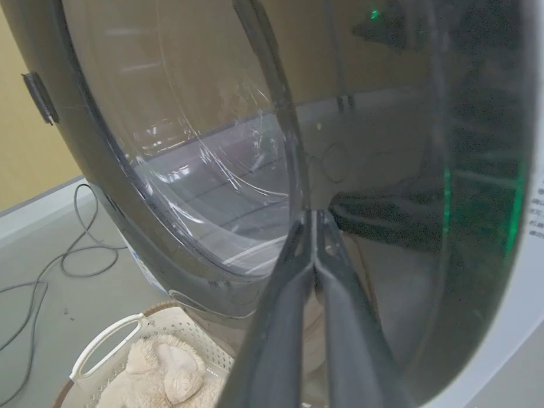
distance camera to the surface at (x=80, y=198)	106.0cm
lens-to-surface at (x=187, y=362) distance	45.6cm
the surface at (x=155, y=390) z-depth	40.4cm
